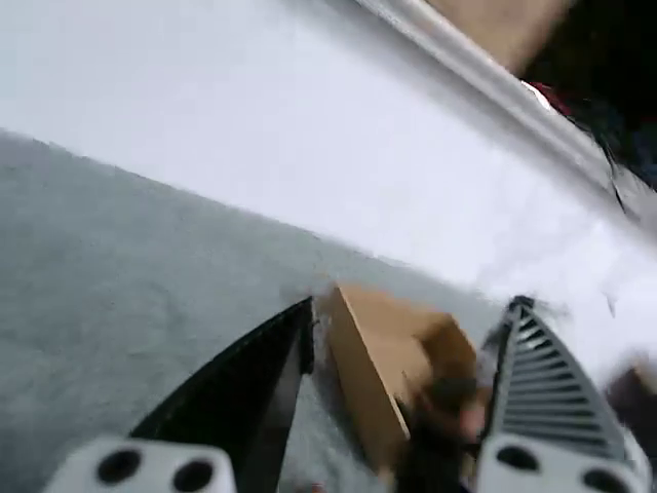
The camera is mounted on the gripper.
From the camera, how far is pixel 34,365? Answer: ~22.9 centimeters
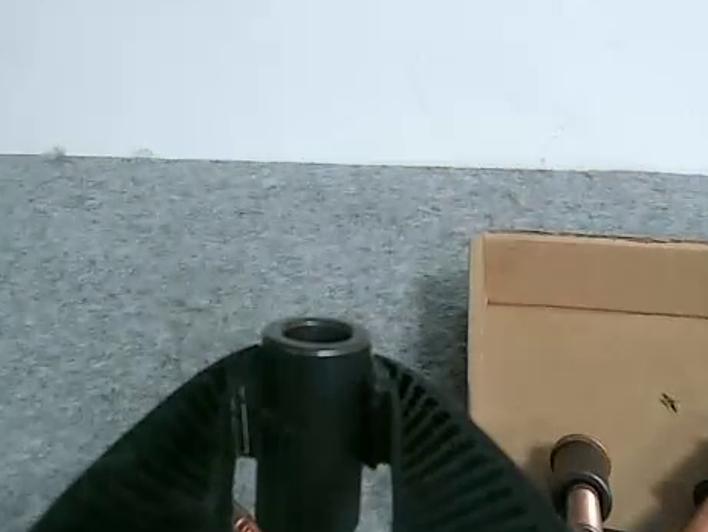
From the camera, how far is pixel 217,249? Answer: ~38.0 centimeters
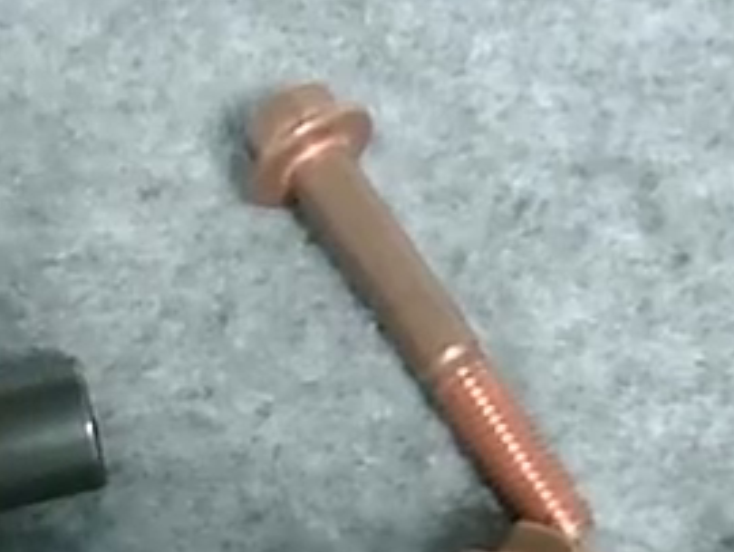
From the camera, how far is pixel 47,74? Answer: ~19.0 centimeters
